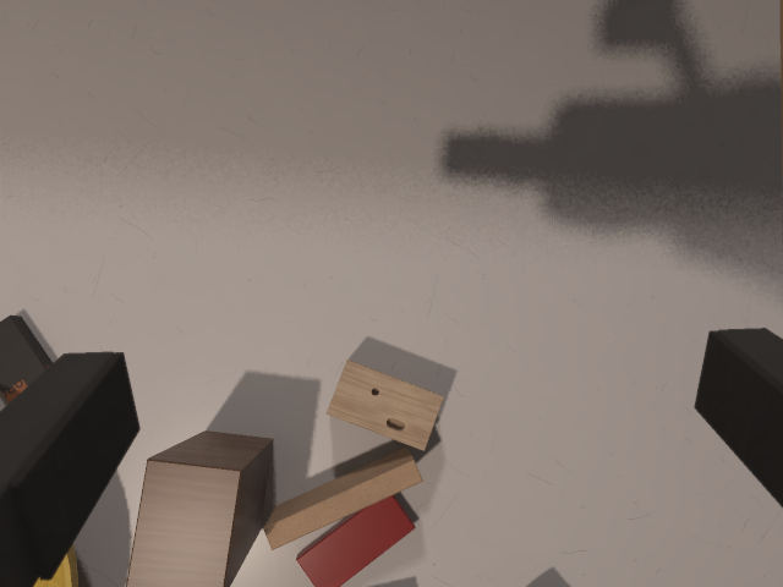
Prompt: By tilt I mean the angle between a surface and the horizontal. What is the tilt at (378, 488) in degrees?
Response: 0

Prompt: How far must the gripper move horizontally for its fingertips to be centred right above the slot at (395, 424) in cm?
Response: 4

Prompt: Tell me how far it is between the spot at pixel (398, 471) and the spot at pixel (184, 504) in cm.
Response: 13

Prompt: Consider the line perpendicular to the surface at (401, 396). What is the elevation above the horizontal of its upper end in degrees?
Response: 90

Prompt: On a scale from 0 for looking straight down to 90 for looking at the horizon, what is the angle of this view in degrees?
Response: 7

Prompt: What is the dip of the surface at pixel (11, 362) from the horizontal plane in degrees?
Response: 0

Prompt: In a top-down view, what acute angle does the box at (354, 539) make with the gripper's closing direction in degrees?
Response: 34

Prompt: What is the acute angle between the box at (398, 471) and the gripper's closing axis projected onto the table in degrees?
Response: 21

